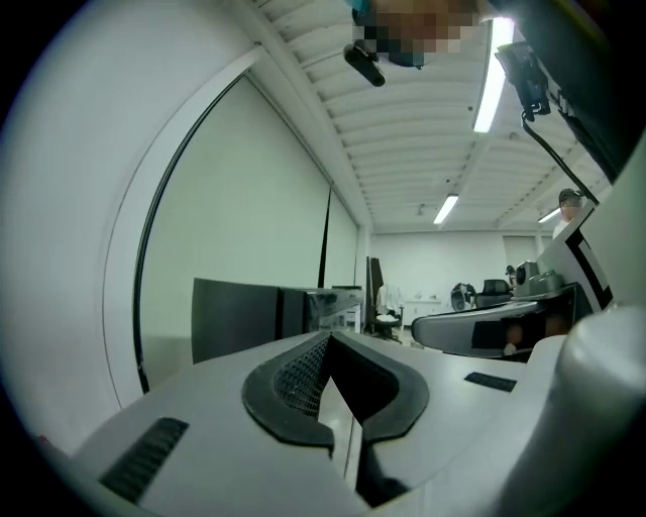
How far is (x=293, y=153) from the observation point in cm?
136.8

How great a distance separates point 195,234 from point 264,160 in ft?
2.611

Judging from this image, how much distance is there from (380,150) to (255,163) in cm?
193.9

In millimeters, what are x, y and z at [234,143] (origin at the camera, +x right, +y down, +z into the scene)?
(-607, -757, 782)

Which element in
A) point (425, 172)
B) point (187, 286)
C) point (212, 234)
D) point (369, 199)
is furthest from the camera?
point (369, 199)

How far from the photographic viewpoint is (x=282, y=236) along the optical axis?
4.210 ft

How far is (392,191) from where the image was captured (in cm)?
295.2

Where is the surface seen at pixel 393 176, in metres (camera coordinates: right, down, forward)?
(1.241, -1.515, 2.498)

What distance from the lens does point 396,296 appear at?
137.09 inches

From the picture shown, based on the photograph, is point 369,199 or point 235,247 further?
point 369,199

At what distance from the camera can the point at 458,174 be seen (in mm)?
1989

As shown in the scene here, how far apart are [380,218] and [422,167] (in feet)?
6.997

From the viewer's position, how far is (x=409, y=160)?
2.042 meters

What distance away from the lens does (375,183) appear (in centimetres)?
278.6

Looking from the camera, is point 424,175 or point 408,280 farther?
point 408,280

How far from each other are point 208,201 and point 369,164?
2.503 meters

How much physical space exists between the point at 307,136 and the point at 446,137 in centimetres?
189.4

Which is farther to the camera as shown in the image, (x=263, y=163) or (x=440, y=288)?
(x=440, y=288)

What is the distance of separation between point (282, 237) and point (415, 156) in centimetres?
237.4

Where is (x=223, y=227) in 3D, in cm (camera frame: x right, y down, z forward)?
(-60.2, -17.7, 78.9)

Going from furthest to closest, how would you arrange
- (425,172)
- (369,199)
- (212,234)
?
(369,199) > (425,172) > (212,234)

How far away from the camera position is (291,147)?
1.327m

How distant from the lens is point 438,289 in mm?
3771
